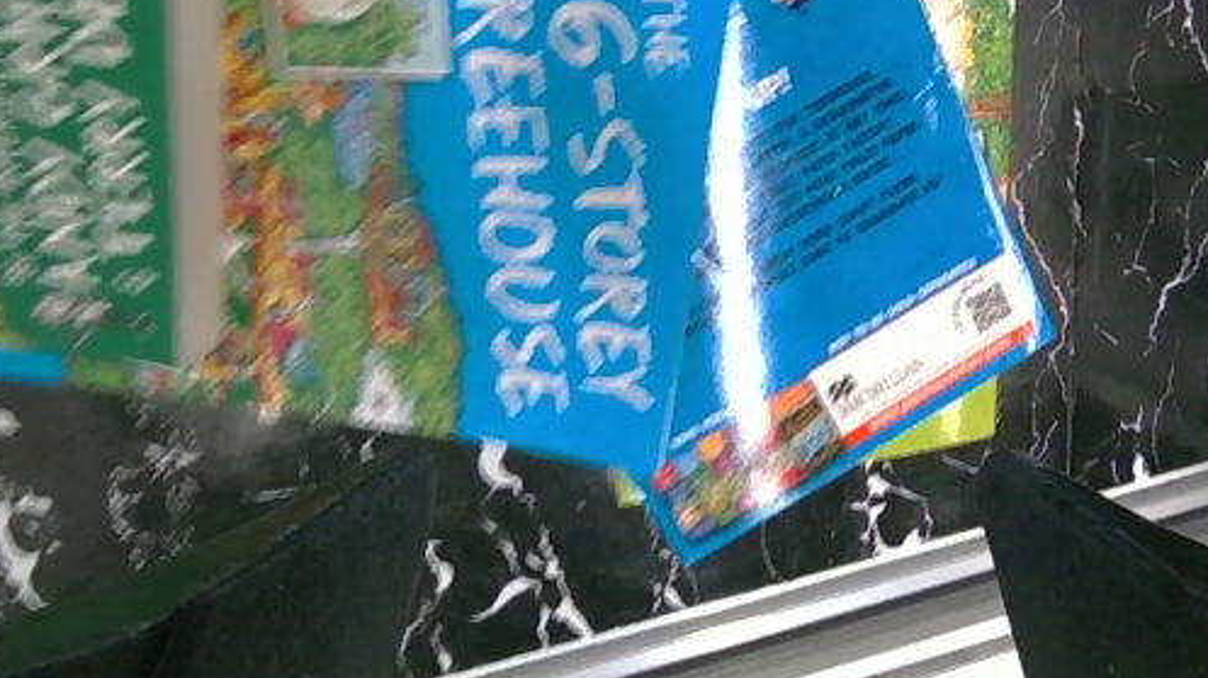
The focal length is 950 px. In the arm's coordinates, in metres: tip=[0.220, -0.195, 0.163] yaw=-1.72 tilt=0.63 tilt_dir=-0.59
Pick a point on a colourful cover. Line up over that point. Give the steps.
Colourful cover: pixel (475, 54)
Where the gripper would land: (614, 325)
Gap right in the image ≈ -0.027 m
Gap up in the image ≈ 0.061 m
Image right, in the arm's axes = (cos(yaw), sin(yaw)) = (cos(-1.72), sin(-1.72)) = (-0.149, -0.989)
Image up, in the arm's axes = (-sin(yaw), cos(yaw)) = (0.989, -0.149)
Move = gap right · image right + gap up · image up = -0.027 · (-0.149, -0.989) + 0.061 · (0.989, -0.149) = (0.064, 0.018) m
New position = tip + move = (0.220, -0.195) + (0.064, 0.018) = (0.284, -0.177) m
Length of the move = √(0.064² + 0.018²) = 0.066 m
Lined up before the move (within 0.02 m)? 0.066 ≥ 0.02, so no
